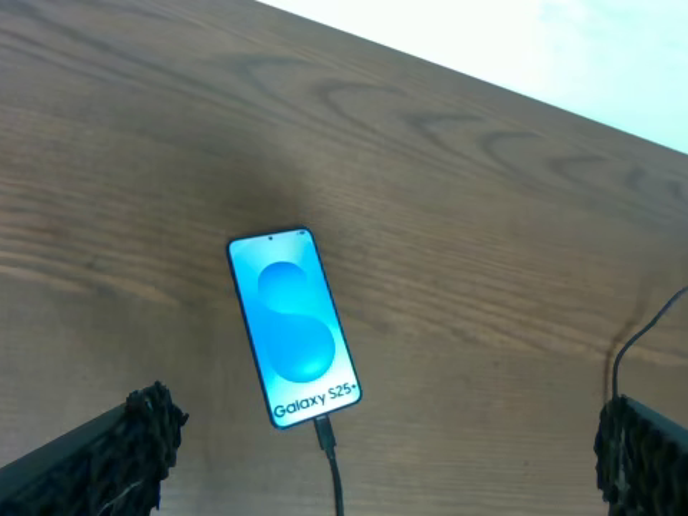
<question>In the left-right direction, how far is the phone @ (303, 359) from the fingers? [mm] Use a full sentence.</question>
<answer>The side offset from the fingertips to the phone @ (303, 359) works out to 67 mm left.</answer>
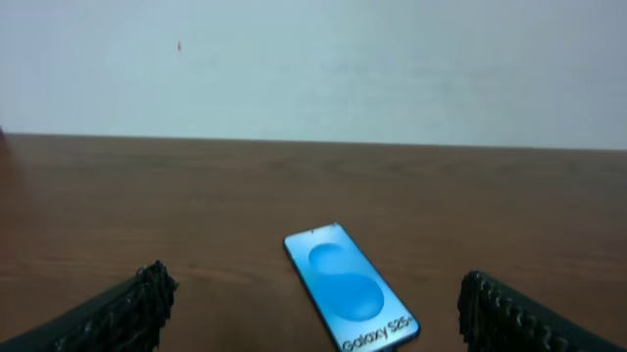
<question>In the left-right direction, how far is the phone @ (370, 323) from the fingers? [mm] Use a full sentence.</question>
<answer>The side offset from the fingertips to the phone @ (370, 323) works out to 47 mm right.</answer>
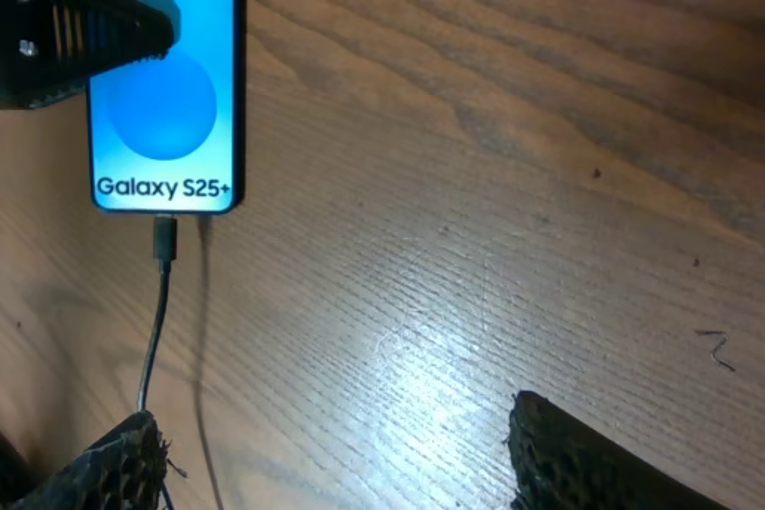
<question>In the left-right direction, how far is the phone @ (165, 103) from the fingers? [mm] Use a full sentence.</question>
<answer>The side offset from the fingertips to the phone @ (165, 103) works out to 82 mm left.</answer>
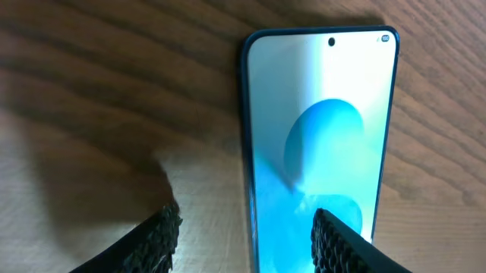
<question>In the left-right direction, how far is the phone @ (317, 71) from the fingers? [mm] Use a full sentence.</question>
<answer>The side offset from the fingertips to the phone @ (317, 71) works out to 29 mm right.</answer>
